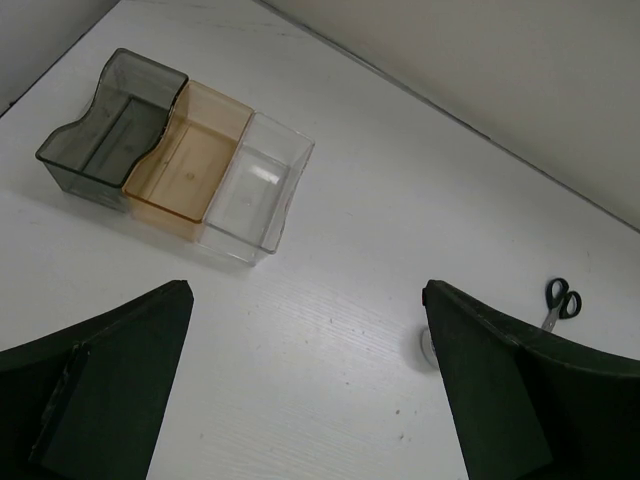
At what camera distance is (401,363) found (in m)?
0.47

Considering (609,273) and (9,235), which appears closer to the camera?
(9,235)

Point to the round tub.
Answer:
(427,344)

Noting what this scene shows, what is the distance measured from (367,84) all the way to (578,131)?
14.24 inches

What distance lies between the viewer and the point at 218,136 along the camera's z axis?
49.6cm

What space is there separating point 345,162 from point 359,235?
0.365 ft

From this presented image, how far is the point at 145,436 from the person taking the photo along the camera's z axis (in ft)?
0.37

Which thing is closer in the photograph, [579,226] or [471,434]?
[471,434]

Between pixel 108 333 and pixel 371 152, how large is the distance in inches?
20.65

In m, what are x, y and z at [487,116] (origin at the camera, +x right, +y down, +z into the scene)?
(0.288, -0.226, 0.679)

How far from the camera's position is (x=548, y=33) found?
0.54 metres

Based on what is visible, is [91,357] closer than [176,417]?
Yes

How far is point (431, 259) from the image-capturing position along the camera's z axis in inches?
21.59

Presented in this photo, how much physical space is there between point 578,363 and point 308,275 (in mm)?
409

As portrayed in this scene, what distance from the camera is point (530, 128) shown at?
0.67 metres

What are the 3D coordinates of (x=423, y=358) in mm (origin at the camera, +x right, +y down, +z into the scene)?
(126, 141, 488)

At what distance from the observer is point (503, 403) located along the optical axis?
0.09 metres

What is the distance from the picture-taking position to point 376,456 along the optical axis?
16.75 inches
